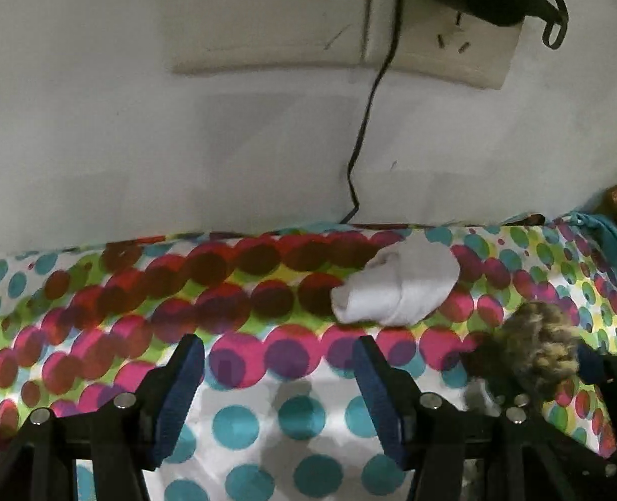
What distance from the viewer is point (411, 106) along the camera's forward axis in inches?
5.61

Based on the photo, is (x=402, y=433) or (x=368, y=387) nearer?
(x=402, y=433)

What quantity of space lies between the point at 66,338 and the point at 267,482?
15.0 cm

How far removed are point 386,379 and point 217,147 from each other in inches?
5.22

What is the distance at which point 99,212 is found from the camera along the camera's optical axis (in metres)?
0.167

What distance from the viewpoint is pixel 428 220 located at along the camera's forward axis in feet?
0.728

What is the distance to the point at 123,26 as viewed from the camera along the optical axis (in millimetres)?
85

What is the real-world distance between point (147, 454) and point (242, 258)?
144 millimetres

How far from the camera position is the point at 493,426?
0.218 ft

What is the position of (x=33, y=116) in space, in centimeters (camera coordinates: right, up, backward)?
(-14.1, 7.3, -10.1)

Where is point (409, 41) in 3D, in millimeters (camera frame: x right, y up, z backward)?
(47, 91, -108)

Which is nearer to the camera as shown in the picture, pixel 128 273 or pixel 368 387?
pixel 368 387

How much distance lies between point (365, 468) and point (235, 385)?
82 millimetres

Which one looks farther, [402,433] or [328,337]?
[328,337]

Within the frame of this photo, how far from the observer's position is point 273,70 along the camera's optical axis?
0.392 feet

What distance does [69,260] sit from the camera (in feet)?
0.585

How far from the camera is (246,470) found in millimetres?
121

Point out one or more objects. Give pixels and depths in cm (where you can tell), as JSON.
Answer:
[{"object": "dotted cloth", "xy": [262, 422], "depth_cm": 13.7}, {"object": "wall", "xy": [82, 136], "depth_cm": 12.2}, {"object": "white rolled sock", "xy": [395, 285], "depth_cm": 14.9}, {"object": "black cable", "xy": [357, 147]}]
